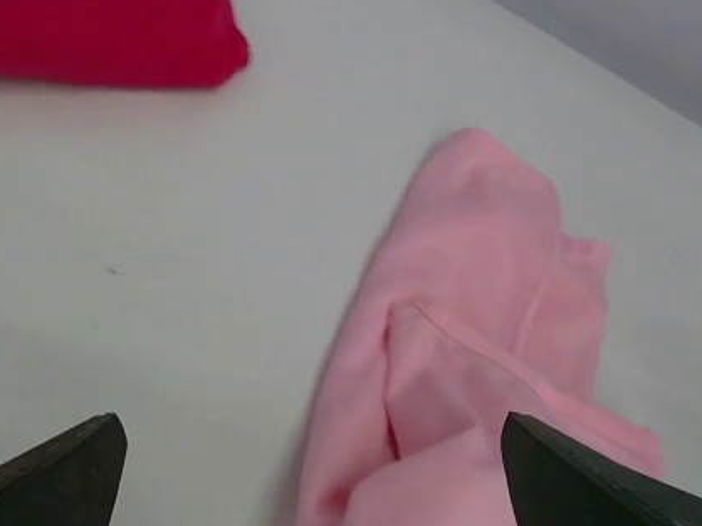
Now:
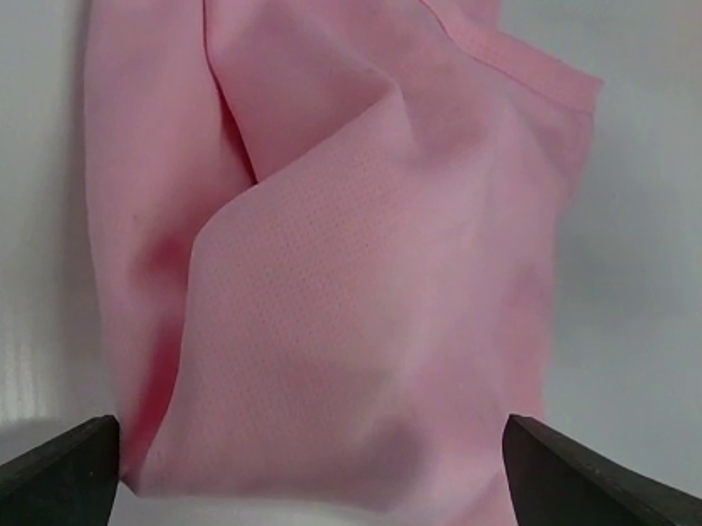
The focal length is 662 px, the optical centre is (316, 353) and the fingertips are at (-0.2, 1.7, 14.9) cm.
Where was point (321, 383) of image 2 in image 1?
out of view
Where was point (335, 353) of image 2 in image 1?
out of view
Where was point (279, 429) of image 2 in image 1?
out of view
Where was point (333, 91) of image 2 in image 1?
[445, 421]
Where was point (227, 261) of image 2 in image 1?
[369, 499]
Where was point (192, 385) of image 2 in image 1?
out of view
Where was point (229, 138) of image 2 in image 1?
[389, 443]
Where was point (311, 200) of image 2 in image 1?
[419, 474]
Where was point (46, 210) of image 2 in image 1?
[281, 468]
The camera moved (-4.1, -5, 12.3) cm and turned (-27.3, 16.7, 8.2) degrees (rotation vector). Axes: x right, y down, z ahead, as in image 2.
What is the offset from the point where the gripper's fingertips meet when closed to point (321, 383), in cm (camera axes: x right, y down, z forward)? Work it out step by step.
Same point in image 1: out of view, so can't triangulate
Depth by eye ≈ 14.4 cm
Right of the camera = (x - centre x) × depth / focal length = (321 - 316) × 14.4 / 662 = 0.1 cm
Down from the camera = (y - centre y) × depth / focal length = (383 - 353) × 14.4 / 662 = 0.7 cm
From the fingertips = (right, down, depth) - fingertips = (0.1, 0.7, 14.4) - (-0.2, 1.7, 14.9) = (0.3, -1.0, -0.5) cm
Is that point where the fingertips would close? maybe
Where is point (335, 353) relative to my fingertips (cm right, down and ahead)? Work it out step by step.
Same point in image 1: out of view, so can't triangulate
Depth by eye ≈ 14.5 cm
Right of the camera = (x - centre x) × depth / focal length = (335 - 316) × 14.5 / 662 = 0.4 cm
Down from the camera = (y - centre y) × depth / focal length = (353 - 353) × 14.5 / 662 = 0.0 cm
From the fingertips = (right, down, depth) - fingertips = (0.4, 0.0, 14.5) - (-0.2, 1.7, 14.9) = (0.6, -1.7, -0.4) cm
Is that point where the fingertips would close? maybe
